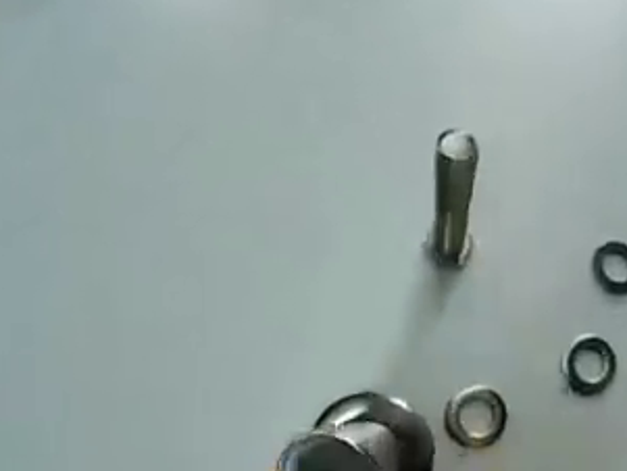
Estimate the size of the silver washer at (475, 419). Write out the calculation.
True size ≈ 1.9 cm
Edges: (475, 386), (475, 447)
Apparent size = 447 - 386 = 61 px
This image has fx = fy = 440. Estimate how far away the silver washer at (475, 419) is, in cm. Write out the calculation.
Distance = focal length · true size / apparent size = 440 · 1.9 / 61 = 13.7 cm
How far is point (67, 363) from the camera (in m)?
0.161
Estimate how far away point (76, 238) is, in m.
0.177
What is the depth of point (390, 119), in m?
0.167
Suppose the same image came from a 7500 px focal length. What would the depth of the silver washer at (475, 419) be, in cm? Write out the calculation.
Distance = focal length · true size / apparent size = 7500 · 1.9 / 61 = 233.6 cm
